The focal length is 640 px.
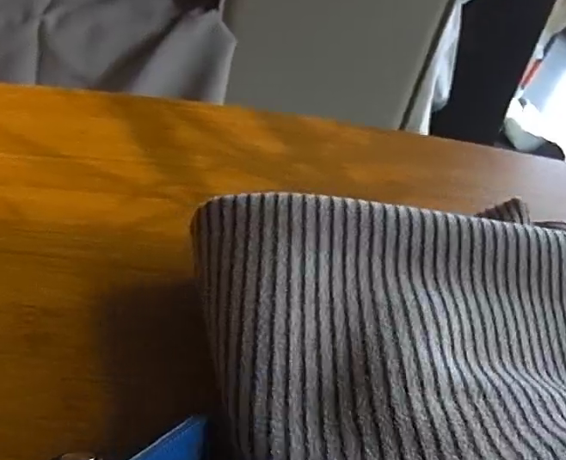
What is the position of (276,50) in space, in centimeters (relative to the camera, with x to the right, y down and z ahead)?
(-1.1, -18.7, 66.0)

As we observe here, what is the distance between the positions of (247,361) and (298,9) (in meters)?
0.550

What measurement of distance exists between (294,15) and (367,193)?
416 mm

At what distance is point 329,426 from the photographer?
5.40 inches

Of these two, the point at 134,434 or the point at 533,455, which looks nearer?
the point at 533,455

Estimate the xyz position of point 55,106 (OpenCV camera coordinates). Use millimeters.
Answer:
(-108, -57, 285)

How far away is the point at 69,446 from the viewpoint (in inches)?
5.91

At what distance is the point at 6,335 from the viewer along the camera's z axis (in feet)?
0.572

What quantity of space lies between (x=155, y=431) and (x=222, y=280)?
0.141 feet

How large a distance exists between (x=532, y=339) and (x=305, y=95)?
55.8cm

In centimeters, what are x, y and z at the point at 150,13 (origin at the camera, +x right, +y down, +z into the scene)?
(-14.6, -22.5, 64.5)

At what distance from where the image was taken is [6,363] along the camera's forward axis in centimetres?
16.7

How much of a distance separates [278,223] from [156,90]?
513 millimetres

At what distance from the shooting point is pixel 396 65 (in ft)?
2.219

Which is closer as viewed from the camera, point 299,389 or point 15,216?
point 299,389

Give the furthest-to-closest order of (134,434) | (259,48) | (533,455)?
(259,48) > (134,434) > (533,455)

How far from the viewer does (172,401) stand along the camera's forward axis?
169 mm

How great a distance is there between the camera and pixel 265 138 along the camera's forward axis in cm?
30.1

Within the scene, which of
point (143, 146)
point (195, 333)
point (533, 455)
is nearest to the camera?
point (533, 455)

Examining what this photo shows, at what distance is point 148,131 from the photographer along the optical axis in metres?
0.283

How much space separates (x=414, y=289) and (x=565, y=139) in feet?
6.587

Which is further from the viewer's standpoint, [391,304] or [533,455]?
[391,304]

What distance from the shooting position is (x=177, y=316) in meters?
0.196
